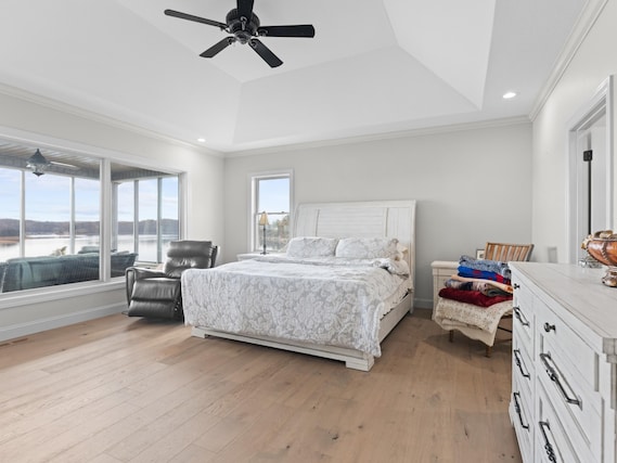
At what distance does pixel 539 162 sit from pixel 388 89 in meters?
1.95

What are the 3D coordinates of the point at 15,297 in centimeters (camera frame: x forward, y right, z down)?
(355, -318, 72)

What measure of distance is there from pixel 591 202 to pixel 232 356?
3.31m

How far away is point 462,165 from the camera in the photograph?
178 inches

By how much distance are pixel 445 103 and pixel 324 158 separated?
6.88 feet

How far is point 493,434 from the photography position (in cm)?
188

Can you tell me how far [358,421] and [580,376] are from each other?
60.0 inches

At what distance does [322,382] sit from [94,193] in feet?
12.7

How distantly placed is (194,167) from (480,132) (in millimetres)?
4580

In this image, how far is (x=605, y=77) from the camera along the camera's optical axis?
6.36ft

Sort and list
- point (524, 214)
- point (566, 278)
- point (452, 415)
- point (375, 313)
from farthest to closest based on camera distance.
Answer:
point (524, 214) → point (375, 313) → point (452, 415) → point (566, 278)

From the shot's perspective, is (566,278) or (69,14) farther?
(69,14)

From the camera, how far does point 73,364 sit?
2.84 meters

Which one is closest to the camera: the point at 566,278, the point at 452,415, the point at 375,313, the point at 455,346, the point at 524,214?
the point at 566,278

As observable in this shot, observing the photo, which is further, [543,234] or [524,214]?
[524,214]

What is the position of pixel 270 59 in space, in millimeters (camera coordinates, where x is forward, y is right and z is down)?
(2915, -340, -1550)

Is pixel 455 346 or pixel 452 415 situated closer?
pixel 452 415

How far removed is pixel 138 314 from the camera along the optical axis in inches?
156

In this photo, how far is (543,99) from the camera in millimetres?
3453

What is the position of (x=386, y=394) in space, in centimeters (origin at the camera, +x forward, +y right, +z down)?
(234, 57, 118)

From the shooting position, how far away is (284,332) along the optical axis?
2969 mm

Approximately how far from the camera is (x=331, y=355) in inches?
113

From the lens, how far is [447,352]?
3072 millimetres
